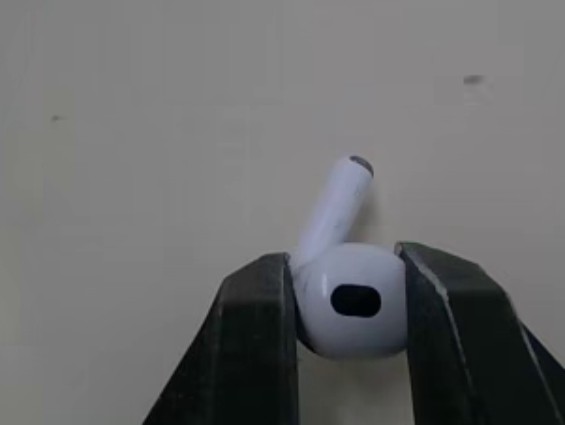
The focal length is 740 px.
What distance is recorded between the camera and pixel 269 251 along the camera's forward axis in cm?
11.1

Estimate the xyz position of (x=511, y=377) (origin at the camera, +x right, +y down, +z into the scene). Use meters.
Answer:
(0.022, 0.016, 0.069)

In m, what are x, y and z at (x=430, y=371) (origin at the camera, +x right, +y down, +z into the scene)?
(0.016, 0.017, 0.079)

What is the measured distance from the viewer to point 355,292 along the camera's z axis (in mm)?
93

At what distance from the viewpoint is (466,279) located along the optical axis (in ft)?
0.273

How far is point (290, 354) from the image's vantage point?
0.074m

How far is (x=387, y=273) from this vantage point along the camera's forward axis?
0.093 meters

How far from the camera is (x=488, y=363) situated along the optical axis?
7.1cm

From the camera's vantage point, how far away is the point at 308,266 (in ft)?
0.317

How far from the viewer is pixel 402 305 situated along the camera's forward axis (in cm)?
9.1

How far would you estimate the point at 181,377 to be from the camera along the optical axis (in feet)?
0.244

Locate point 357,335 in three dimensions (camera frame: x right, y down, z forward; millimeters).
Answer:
(9, 16, 93)
